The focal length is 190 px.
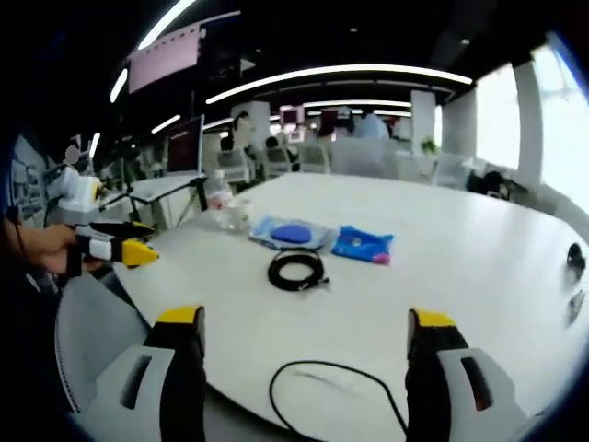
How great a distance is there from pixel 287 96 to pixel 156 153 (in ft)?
14.66

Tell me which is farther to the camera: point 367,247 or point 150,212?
point 150,212

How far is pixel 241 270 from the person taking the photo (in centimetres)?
39.0

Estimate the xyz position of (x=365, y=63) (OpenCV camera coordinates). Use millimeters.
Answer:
(1284, -3317, 2833)

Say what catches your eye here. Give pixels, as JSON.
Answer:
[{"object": "thin black cable", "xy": [345, 367]}]

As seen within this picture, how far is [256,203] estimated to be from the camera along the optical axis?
0.77m

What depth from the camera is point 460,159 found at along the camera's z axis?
71.22 inches

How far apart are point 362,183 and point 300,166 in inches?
79.48

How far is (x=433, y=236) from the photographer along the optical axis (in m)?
0.46

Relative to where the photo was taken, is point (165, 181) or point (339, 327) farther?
point (165, 181)

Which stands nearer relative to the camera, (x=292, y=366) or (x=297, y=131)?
(x=292, y=366)

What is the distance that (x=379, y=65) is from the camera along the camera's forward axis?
8.832ft

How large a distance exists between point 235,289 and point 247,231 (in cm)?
23.5

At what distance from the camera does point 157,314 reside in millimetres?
259

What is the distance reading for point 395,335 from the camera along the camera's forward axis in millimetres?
225

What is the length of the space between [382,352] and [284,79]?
5864 mm

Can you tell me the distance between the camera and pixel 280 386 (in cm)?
17.3

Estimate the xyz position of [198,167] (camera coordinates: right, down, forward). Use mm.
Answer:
(-402, -221, 650)
